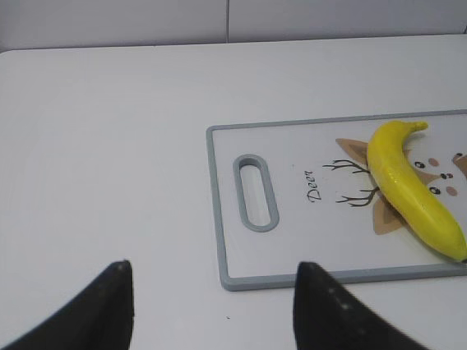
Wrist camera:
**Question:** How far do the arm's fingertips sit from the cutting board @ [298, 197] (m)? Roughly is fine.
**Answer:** 0.34

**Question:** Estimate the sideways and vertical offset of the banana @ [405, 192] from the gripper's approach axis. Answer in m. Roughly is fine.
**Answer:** right 0.19, down 0.08

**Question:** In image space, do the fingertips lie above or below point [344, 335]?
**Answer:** above

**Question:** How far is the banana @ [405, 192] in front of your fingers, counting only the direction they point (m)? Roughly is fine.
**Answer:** 0.27

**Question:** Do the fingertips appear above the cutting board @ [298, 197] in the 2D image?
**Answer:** no

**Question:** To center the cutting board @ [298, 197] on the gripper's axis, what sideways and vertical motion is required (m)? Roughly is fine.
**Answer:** right 0.10, down 0.10

